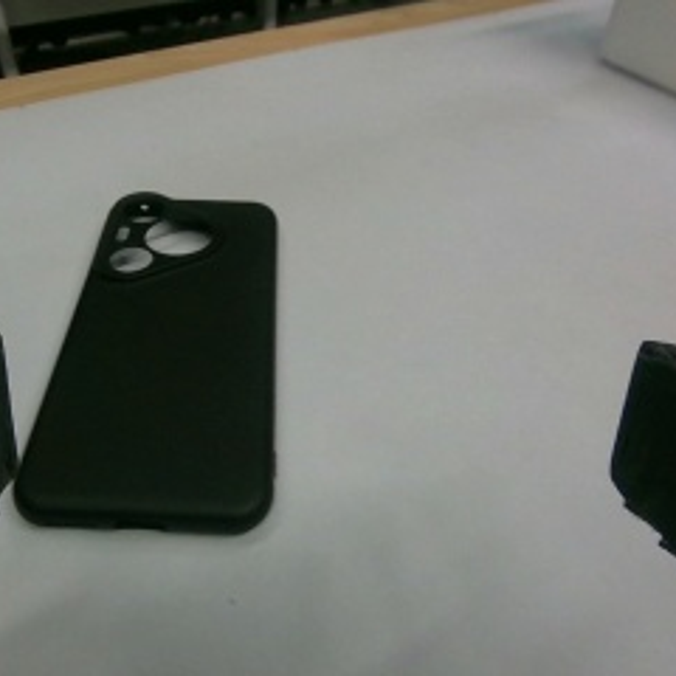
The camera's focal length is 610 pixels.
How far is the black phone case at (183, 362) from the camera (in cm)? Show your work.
Physical size ≈ 7.5 cm
Endpoints: (60, 357), (274, 367)
Size in pixels = √((274 - 60)² + (367 - 357)²) = 214 px
Distance = focal length × physical size / size in pixels = 610 × 7.5 / 214 = 21.4 cm
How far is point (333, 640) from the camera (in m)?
0.159
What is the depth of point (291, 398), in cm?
21.6
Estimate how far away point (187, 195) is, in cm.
30.6
